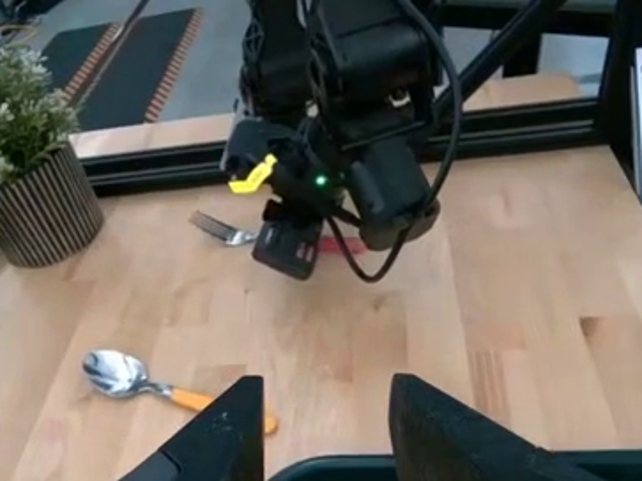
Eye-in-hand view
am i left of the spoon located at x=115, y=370 no
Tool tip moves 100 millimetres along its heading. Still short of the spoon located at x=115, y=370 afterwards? yes
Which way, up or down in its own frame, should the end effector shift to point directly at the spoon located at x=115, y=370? down
